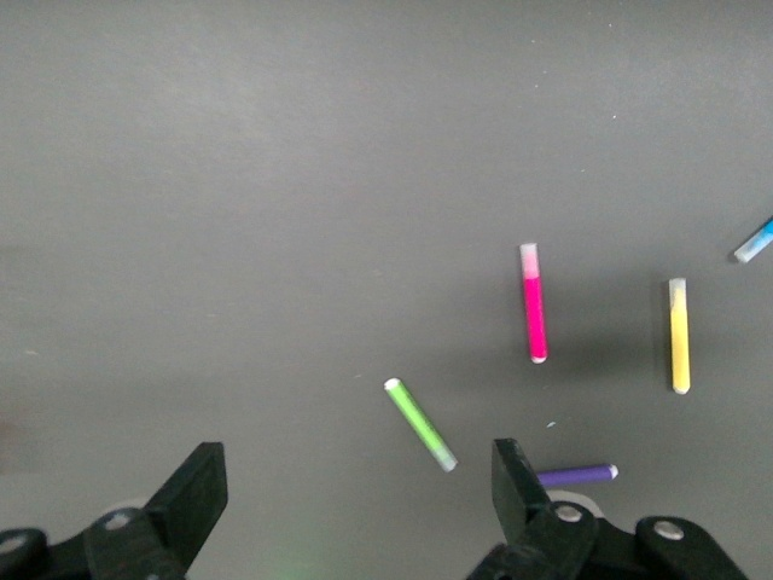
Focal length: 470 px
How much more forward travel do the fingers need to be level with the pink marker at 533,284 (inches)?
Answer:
13.3 inches
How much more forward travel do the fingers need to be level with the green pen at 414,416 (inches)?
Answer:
14.2 inches
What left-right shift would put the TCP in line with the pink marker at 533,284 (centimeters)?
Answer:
right by 16.2 centimeters
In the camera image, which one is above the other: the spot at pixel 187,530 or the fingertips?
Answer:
the fingertips
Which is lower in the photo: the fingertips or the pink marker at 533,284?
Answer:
the fingertips
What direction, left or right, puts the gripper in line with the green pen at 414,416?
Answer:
right
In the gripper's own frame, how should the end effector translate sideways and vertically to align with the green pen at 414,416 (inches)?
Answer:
right by 1.5 inches, down by 4.2 inches
